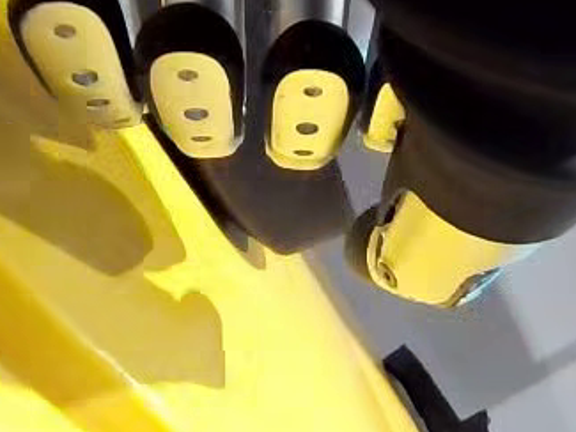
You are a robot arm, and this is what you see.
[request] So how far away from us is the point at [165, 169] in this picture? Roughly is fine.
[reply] Around 0.17 m.
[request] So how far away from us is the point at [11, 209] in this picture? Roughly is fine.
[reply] Around 0.09 m.
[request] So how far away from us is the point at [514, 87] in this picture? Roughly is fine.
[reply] Around 0.06 m.
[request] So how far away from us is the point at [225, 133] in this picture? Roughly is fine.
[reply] Around 0.13 m.
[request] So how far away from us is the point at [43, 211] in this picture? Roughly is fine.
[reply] Around 0.10 m.
